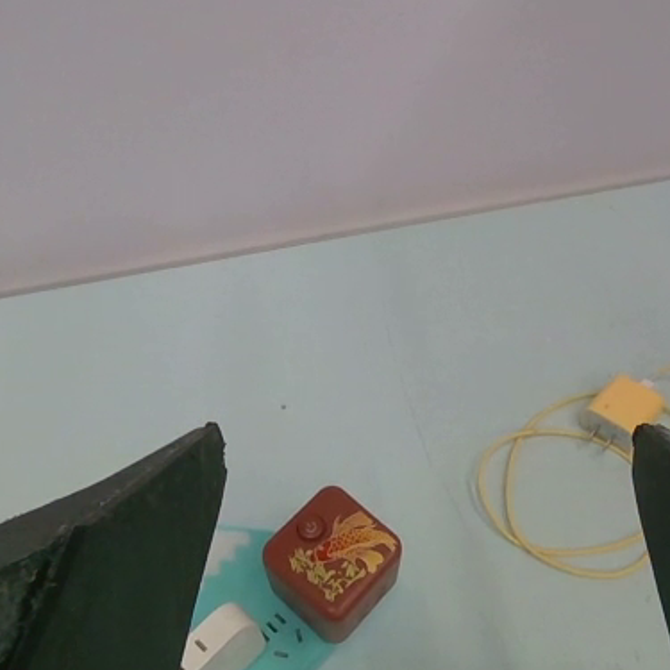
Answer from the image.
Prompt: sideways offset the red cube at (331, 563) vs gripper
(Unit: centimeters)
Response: 5.1 left

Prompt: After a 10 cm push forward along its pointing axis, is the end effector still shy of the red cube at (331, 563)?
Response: no

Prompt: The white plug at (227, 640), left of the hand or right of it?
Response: left

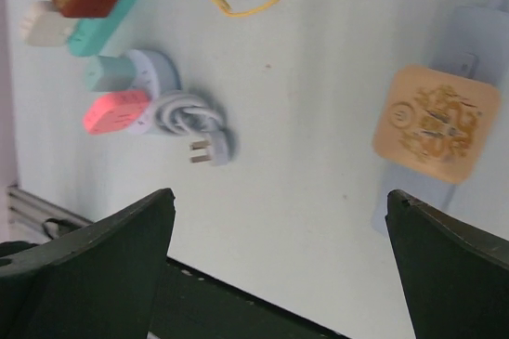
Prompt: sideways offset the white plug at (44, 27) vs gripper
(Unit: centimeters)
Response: 28.5 left

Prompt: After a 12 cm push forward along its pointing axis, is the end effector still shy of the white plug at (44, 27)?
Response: yes

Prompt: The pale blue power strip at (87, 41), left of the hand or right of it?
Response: left

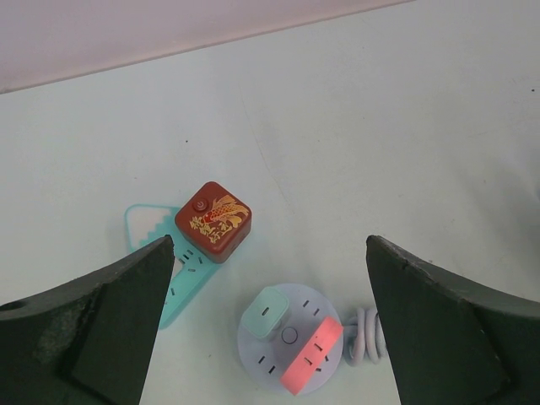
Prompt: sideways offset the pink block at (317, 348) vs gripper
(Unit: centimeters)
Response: 3.6 right

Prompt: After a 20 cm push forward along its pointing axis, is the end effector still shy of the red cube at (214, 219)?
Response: no

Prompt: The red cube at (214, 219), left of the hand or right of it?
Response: left

